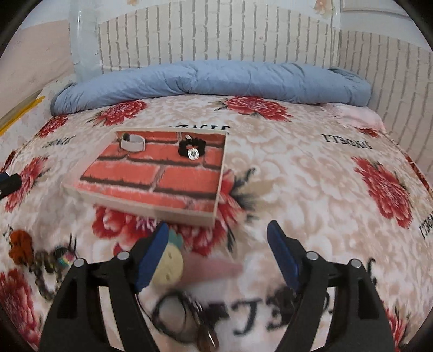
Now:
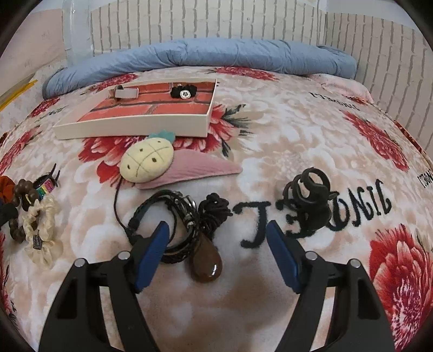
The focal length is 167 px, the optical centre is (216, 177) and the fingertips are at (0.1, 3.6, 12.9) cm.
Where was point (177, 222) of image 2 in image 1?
[186, 314]
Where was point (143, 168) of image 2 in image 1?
[158, 282]
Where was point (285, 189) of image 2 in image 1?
[277, 288]
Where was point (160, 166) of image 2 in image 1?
[172, 281]
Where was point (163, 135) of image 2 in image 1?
[172, 239]
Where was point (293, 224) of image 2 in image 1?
[276, 317]
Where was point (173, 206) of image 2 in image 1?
[183, 301]
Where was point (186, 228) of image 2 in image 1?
[193, 318]
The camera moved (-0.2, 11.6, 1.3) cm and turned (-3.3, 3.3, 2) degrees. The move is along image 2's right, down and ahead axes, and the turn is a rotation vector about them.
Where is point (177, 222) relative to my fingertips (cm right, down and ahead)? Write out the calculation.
Match in image 1: (186, 314)
Lens distortion: too large to triangulate
Depth by eye ≈ 14.1 cm
Right of the camera ≈ -3.5 cm
Down from the camera ≈ 4.0 cm
Offset = (right, down, depth) − fingertips = (-3.5, 4.0, 14.1) − (0.1, 3.6, 12.9) = (-3.6, 0.4, 1.2) cm
Would closing now pinch that exact spot? maybe
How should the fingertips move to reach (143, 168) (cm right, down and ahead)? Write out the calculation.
Match in image 1: (158, 282)
Lens distortion: too large to triangulate
Depth by eye ≈ 14.0 cm
Right of the camera ≈ -6.6 cm
Down from the camera ≈ -0.9 cm
Offset = (right, down, depth) − fingertips = (-6.6, -0.9, 14.0) − (0.1, 3.6, 12.9) = (-6.7, -4.5, 1.1) cm
Would closing now pinch that exact spot? no
